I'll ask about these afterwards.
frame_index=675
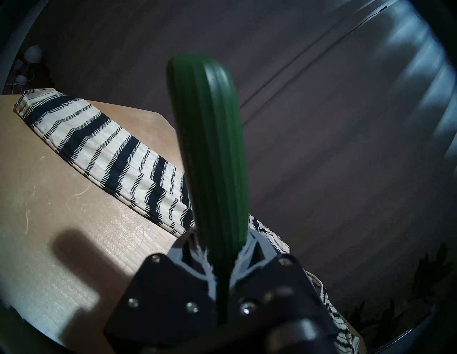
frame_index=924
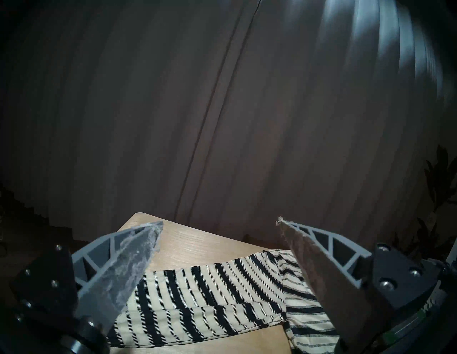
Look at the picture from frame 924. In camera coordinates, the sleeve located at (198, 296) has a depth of 0.280 m.
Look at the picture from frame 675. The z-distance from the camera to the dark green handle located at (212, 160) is 0.071 m.
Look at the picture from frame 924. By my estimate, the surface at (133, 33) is 0.815 m from the camera.
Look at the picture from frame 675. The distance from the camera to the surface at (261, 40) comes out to 0.859 m.
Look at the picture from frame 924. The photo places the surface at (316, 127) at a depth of 0.997 m.
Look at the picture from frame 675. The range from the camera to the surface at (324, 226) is 1.037 m.
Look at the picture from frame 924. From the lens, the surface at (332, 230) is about 1.164 m away.
